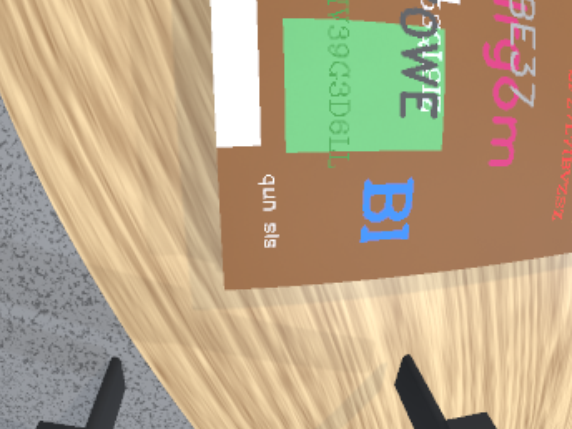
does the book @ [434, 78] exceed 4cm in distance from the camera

yes

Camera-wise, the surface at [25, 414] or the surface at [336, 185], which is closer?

the surface at [336, 185]

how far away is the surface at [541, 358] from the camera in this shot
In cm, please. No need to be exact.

14cm

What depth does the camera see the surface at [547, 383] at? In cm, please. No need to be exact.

15cm

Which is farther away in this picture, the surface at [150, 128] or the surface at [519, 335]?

the surface at [519, 335]

